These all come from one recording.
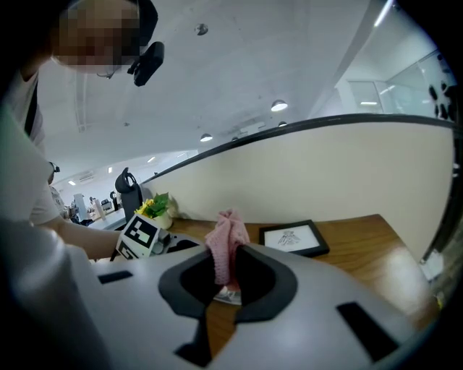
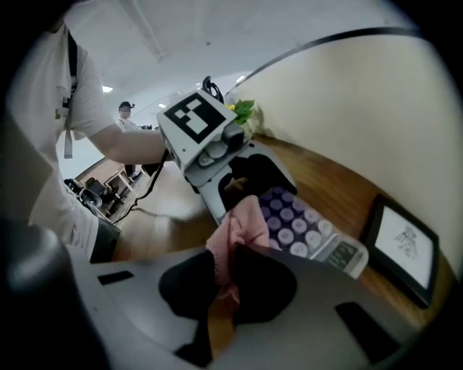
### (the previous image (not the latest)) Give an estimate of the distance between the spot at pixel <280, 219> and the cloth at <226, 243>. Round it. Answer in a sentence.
My estimate is 0.27 meters.

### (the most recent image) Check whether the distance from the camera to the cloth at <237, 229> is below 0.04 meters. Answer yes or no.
No.

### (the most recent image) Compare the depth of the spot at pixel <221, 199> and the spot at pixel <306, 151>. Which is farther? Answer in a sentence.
The spot at pixel <306, 151> is deeper.

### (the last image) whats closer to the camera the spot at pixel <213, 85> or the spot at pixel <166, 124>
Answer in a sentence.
The spot at pixel <166, 124> is closer.

